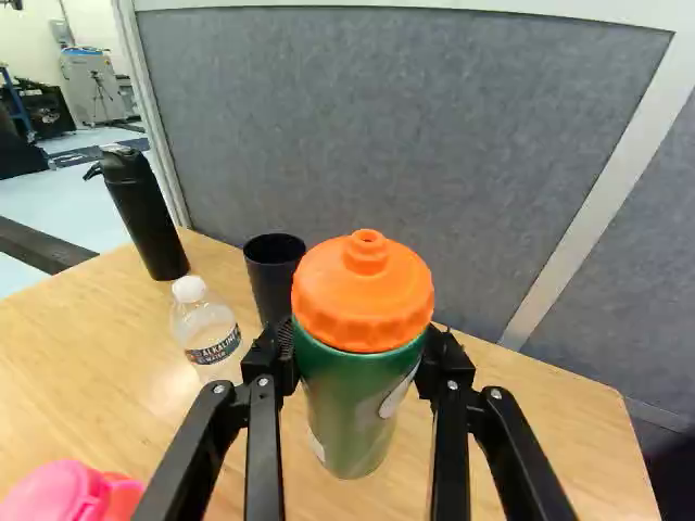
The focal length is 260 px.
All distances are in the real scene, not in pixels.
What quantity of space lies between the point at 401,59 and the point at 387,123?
7.9 cm

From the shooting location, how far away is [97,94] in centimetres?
433.7

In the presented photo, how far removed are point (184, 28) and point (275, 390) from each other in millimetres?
647

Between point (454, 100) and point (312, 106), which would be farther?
point (312, 106)

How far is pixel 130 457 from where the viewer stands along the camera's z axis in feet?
0.961

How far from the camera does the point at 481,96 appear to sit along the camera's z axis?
335mm

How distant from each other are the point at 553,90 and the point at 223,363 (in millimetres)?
512

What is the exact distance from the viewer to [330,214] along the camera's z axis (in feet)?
1.723

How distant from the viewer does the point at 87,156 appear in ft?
10.969

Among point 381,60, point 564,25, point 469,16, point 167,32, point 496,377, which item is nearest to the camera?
point 564,25

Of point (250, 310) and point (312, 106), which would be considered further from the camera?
point (250, 310)

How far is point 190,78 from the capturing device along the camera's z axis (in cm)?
49.4

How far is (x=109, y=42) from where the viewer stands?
4.391 m

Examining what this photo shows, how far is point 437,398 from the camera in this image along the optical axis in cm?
12.1

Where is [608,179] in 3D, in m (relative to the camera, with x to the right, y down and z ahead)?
(0.319, -0.116, 0.324)

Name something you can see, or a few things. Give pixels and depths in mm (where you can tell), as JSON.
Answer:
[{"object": "black tumbler", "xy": [269, 284], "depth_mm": 362}, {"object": "orange-capped green bottle", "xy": [355, 403]}]

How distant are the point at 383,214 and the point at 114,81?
266.25 inches

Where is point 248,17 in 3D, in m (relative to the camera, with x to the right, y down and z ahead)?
(-0.172, -0.396, 0.396)
